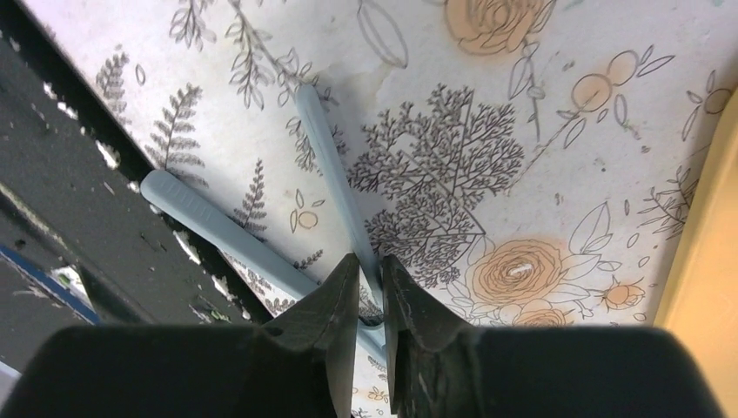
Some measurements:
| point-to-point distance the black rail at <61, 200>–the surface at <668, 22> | 8 in. |
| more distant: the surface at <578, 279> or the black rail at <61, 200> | The surface at <578, 279>. |
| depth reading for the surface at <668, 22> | 4 in. |
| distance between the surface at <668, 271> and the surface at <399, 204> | 5 in. |
